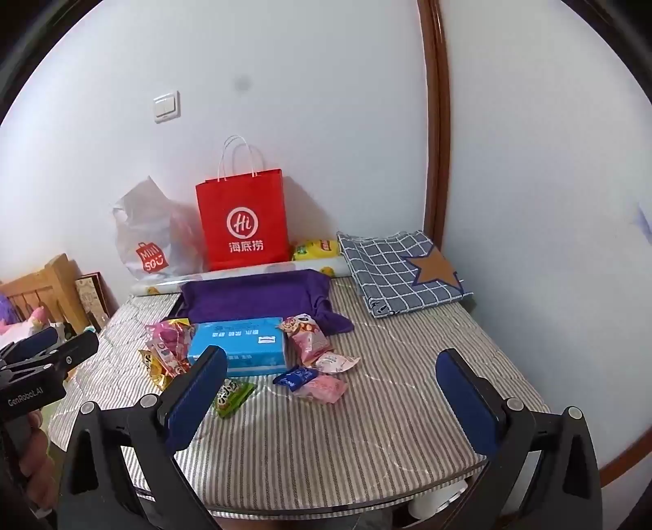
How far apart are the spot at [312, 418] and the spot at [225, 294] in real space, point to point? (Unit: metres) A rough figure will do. approximately 0.39 m
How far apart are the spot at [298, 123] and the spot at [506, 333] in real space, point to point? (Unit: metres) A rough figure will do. approximately 0.76 m
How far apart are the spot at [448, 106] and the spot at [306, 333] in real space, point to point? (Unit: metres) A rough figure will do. approximately 0.72 m
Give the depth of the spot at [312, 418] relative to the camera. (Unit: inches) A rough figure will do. approximately 12 in
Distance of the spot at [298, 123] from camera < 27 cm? nope
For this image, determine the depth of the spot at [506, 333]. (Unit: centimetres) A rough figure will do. approximately 48 cm
